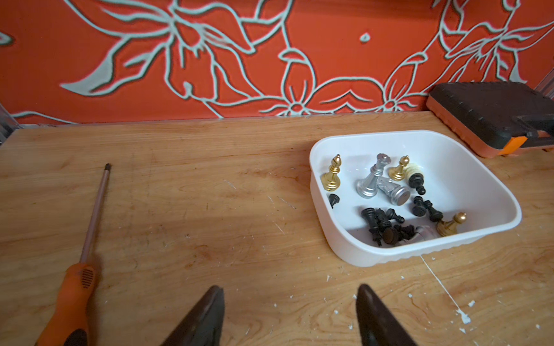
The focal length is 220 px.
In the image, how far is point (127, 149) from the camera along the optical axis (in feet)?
1.159

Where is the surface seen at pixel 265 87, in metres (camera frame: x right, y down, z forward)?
(-0.021, -0.156, 0.421)

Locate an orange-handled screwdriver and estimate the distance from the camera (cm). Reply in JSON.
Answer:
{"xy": [73, 286], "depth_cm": 20.6}

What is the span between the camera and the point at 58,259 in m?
0.244

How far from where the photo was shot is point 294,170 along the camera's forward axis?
13.62 inches

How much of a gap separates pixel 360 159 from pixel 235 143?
0.209 metres

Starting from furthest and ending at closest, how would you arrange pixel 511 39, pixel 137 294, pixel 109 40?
pixel 511 39, pixel 109 40, pixel 137 294

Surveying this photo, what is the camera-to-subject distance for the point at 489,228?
217 millimetres

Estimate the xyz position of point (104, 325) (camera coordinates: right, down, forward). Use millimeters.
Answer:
(-158, 132, 208)

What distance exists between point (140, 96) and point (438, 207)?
1.699ft

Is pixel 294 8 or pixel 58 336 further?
pixel 294 8

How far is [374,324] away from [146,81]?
1.439ft

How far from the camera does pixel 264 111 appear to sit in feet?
1.494

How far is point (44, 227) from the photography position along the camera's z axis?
0.872 ft

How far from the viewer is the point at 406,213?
0.991 feet

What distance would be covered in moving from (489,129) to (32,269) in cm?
67.8

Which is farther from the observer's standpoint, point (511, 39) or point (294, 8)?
point (511, 39)

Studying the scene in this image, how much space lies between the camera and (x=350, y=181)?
1.088 feet
